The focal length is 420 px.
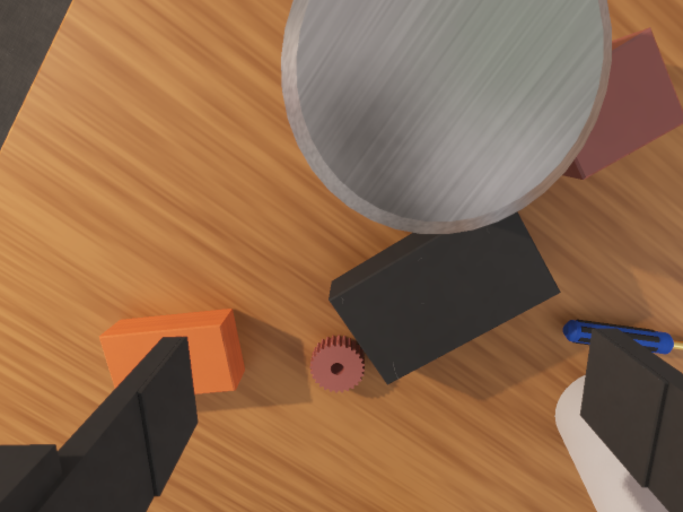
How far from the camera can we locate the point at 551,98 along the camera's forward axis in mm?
92

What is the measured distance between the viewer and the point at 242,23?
0.623 feet

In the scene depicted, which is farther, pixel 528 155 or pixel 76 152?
pixel 76 152

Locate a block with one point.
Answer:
(630, 105)

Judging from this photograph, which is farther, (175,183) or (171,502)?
(171,502)

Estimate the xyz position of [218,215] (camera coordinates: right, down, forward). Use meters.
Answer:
(-0.062, -0.021, 0.215)

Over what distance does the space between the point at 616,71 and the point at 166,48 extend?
0.187 meters

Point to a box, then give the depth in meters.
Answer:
[439,293], 0.194 meters

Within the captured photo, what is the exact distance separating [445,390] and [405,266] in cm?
9.1

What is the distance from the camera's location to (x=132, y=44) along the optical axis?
0.637 ft

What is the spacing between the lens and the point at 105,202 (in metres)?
0.216

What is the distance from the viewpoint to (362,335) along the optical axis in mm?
201

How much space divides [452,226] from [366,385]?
0.160m

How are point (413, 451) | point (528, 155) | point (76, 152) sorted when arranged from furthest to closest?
point (413, 451) → point (76, 152) → point (528, 155)

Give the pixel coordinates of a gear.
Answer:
(336, 372)

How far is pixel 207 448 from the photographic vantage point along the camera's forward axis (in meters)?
0.256

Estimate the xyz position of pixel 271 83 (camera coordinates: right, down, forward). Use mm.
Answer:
(-32, -80, 197)

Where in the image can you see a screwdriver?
(641, 335)

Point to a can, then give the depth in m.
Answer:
[444,93], 0.093 m

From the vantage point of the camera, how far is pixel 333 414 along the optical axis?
246mm

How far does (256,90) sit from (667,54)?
186mm

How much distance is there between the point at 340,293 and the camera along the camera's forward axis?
0.197 meters
